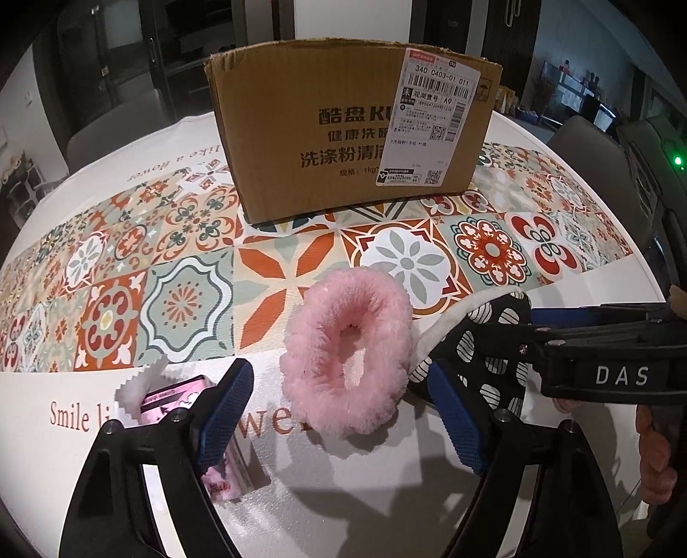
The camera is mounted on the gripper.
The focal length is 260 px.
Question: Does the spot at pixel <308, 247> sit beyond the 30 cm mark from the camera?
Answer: no

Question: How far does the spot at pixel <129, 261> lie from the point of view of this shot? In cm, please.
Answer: Estimated at 20.2 cm.

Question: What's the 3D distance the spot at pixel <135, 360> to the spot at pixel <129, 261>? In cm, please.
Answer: Looks like 11.3 cm.

